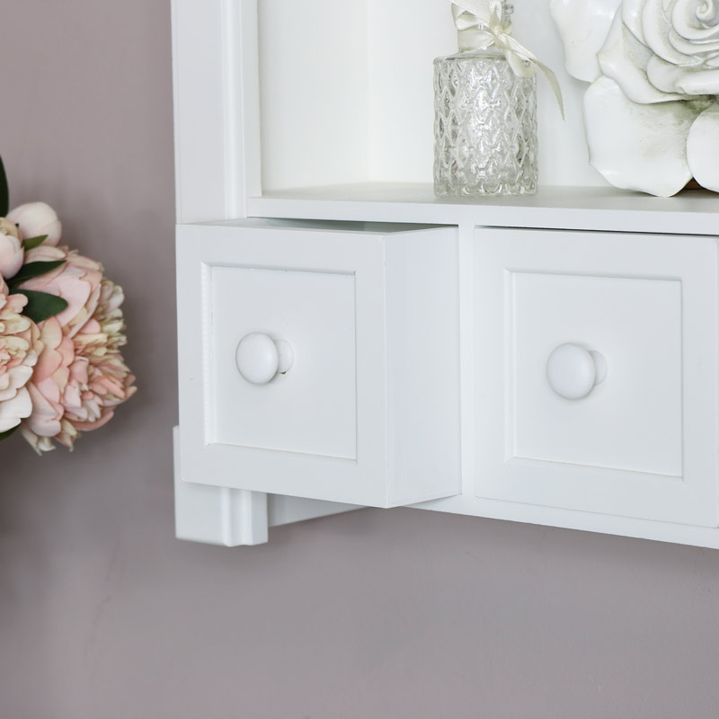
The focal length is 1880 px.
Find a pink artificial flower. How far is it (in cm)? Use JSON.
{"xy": [78, 357], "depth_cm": 103.7}
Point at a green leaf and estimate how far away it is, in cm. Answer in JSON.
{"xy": [32, 271], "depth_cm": 103.2}
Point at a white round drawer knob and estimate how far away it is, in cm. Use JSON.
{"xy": [574, 370], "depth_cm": 85.6}
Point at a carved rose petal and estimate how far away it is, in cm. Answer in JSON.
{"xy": [638, 139], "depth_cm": 95.1}
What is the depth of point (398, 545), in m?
1.164
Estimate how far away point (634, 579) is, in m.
1.066
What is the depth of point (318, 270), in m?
0.896
